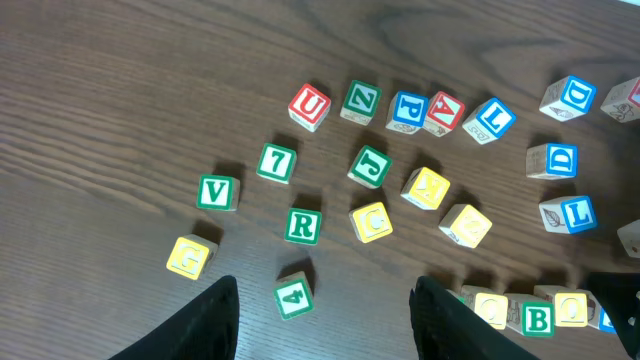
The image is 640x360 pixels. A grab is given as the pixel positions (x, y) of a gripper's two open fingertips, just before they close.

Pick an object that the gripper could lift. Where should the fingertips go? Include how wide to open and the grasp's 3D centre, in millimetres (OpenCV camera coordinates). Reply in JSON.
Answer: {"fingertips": [[195, 192], [250, 194]], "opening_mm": 52, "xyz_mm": [-96, 13, 313]}

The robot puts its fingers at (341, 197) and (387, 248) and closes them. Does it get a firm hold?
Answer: Yes

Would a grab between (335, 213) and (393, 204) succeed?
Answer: Yes

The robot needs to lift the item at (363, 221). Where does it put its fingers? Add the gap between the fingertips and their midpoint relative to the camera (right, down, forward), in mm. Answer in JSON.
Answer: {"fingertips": [[342, 229], [392, 211]], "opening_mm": 52, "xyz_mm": [44, 39, 316]}

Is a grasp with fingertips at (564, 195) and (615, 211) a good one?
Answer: No

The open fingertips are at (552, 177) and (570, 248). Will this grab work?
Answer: No

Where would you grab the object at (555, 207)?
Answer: [[547, 187], [563, 240]]

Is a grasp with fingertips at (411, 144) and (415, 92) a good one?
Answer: Yes

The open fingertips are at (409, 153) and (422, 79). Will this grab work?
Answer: Yes

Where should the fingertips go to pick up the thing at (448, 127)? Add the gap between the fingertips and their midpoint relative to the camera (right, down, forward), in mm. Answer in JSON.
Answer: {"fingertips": [[418, 144], [421, 88]], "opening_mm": 58, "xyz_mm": [99, -64, 328]}

